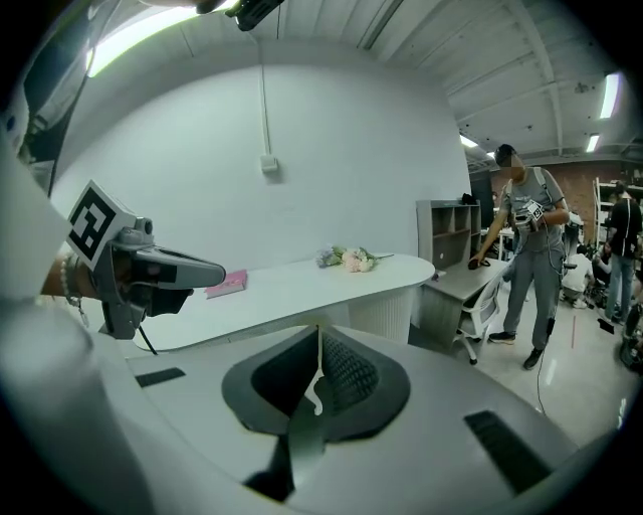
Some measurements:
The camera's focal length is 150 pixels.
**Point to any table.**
(300, 287)

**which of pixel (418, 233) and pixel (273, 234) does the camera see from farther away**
pixel (418, 233)

